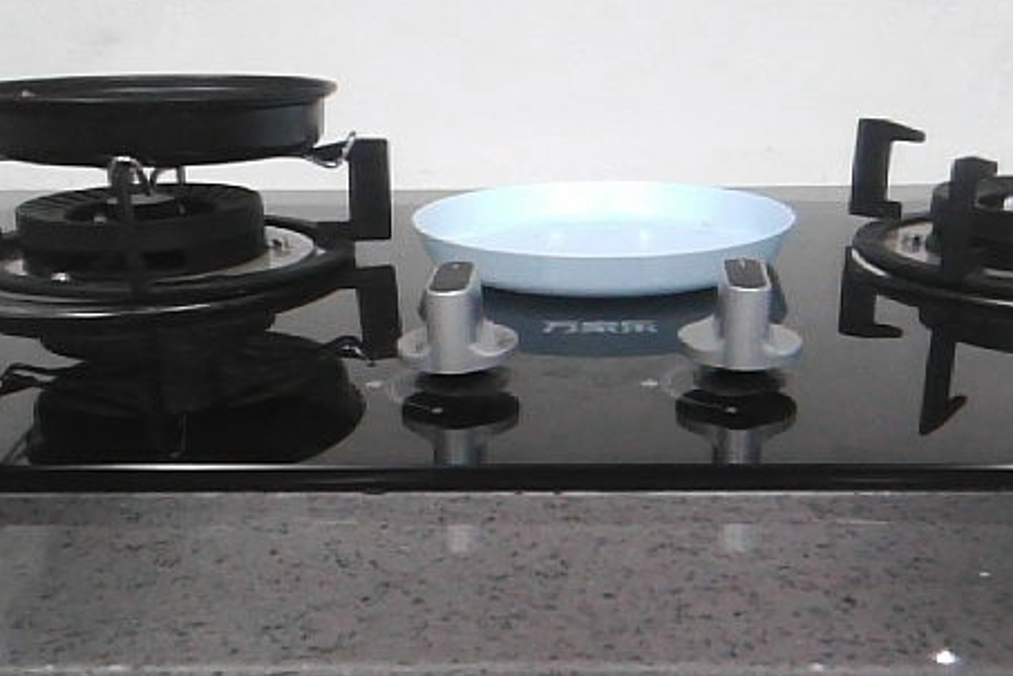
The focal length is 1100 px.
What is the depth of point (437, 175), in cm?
78.7
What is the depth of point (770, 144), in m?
0.77
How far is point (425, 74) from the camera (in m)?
0.76
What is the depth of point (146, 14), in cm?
75.4
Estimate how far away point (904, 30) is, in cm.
74.7
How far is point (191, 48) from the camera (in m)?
0.76
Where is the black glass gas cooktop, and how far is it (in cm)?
(598, 395), 84.8 cm
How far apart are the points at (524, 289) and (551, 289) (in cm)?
1.3
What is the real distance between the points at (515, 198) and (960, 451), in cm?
43.7
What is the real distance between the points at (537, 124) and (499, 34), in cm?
6.3
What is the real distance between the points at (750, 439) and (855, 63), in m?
0.50
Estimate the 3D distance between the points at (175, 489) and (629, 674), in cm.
15.4
